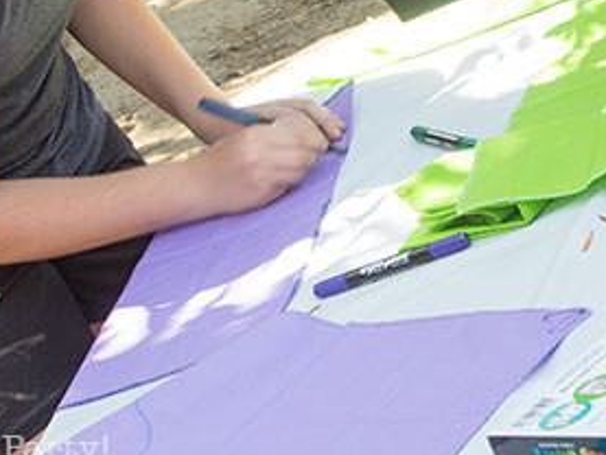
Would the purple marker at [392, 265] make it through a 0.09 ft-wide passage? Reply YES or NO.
YES

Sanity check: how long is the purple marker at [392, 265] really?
about 0.4 ft

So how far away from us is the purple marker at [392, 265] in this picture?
about 4.4 ft

